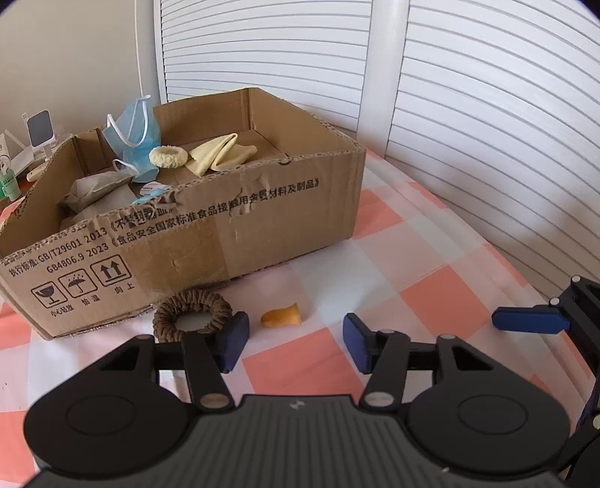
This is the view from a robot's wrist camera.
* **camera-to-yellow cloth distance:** 223 mm
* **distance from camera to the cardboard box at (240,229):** 147 mm
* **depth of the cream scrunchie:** 239 mm
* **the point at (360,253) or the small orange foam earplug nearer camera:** the small orange foam earplug
